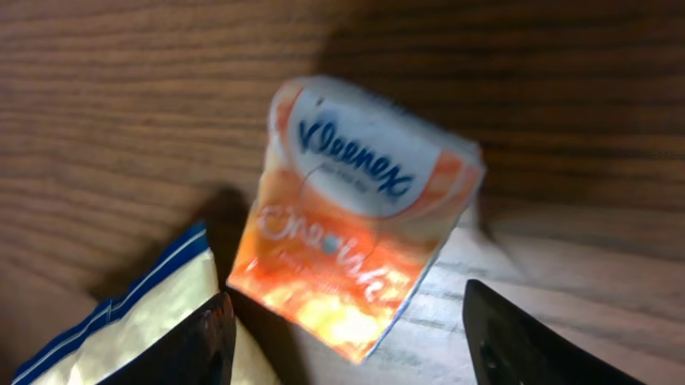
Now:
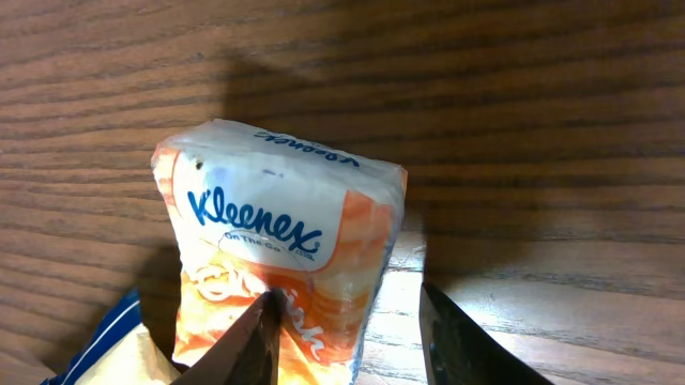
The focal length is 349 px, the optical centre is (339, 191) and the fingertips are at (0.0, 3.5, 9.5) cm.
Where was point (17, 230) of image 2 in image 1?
[86, 167]
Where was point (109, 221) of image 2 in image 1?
[176, 164]
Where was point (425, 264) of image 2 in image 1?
[473, 220]
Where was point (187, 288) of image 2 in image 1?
[255, 221]
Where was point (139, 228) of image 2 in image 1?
[204, 172]
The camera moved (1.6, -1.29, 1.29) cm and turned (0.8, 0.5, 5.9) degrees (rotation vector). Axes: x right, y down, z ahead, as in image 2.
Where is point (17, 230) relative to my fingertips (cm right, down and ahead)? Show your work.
Match in image 1: (86, 167)
Lens distortion: small
With the camera's turn undone = (86, 167) rotated by (-0.8, -0.5, -5.9) degrees = (81, 198)
Parallax in x = 81 - 17 = 64 px
Pixels from centre = 81 - 339 = -258 px
Depth = (focal length * move right - pixels from centre * move ahead) / parallax = (349 * 1.6 - (-258) * 1.29) / 64 = (558.4 - (-332.82)) / 64 = 891.22 / 64 = 13.9 cm
Right of the camera: about -13.0 cm
Down from the camera: about 1.6 cm
Offset = (right, down, depth) - fingertips = (-13.0, 1.6, 13.9) - (0.0, 3.5, 9.5) = (-13.0, -1.9, 4.4) cm
Between the fingers? no
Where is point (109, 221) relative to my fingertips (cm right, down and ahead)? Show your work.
Match in image 1: (176, 164)
Lens distortion: small
With the camera's turn undone = (176, 164) rotated by (-0.8, -0.5, -5.9) degrees = (171, 186)
Parallax in x = 171 - 109 = 62 px
Pixels from centre = 171 - 339 = -168 px
Depth = (focal length * move right - pixels from centre * move ahead) / parallax = (349 * 1.6 - (-168) * 1.29) / 62 = (558.4 - (-216.72)) / 62 = 775.12 / 62 = 12.5 cm
Right of the camera = (x - centre x) * depth / focal length = (109 - 339) * 12.5 / 349 = -8.2 cm
Down from the camera = (y - centre y) * depth / focal length = (221 - 191) * 12.5 / 349 = 1.1 cm
Offset = (right, down, depth) - fingertips = (-8.2, 1.1, 12.5) - (0.0, 3.5, 9.5) = (-8.2, -2.4, 3.0) cm
Between the fingers? no
